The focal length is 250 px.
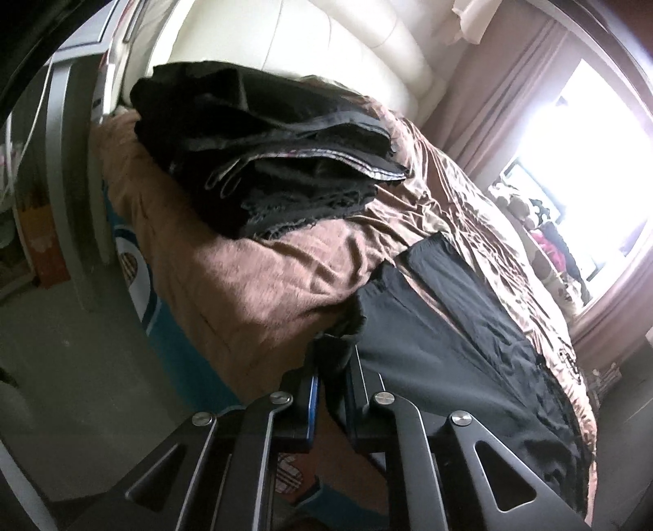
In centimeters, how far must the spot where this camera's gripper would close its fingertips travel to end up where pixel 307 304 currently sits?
6.5

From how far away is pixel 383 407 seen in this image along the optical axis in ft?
0.23

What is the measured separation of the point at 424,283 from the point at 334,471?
0.889 ft

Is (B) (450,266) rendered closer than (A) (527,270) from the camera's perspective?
Yes

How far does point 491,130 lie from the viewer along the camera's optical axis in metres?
1.14

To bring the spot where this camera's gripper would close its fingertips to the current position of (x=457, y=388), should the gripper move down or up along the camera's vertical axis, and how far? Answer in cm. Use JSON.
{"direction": "down", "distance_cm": 7.5}

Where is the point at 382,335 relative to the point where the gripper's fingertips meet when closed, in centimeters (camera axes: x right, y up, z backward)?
(4.8, -1.3, -8.3)

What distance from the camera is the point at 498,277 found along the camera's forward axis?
57.2 centimetres

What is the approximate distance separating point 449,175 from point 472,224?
29.5 centimetres

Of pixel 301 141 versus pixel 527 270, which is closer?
pixel 301 141

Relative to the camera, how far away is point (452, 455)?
51mm

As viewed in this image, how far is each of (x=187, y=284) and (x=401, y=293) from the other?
22.0 centimetres

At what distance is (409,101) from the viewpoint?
3.740 ft

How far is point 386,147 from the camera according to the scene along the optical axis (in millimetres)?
267

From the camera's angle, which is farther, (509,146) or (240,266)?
(509,146)

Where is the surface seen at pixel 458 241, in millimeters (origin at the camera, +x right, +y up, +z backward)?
(333, 103, -570)

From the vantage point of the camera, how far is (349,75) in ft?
2.20

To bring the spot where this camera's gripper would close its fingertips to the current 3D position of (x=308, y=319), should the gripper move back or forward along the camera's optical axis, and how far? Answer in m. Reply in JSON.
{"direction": "forward", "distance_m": 0.055}

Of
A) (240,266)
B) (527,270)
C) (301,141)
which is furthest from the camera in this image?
(527,270)

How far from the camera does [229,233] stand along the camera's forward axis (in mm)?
184

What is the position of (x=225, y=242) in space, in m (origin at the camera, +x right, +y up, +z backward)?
(-0.083, 0.032, -0.188)

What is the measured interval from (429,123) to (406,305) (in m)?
1.71

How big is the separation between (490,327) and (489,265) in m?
0.29

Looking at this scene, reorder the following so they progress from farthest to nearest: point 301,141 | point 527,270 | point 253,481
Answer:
point 527,270 → point 301,141 → point 253,481

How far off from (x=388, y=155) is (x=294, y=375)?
0.30 m

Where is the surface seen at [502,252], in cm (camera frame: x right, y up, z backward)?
(71.0, 12.1, -83.6)

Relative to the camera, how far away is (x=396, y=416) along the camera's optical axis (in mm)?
64
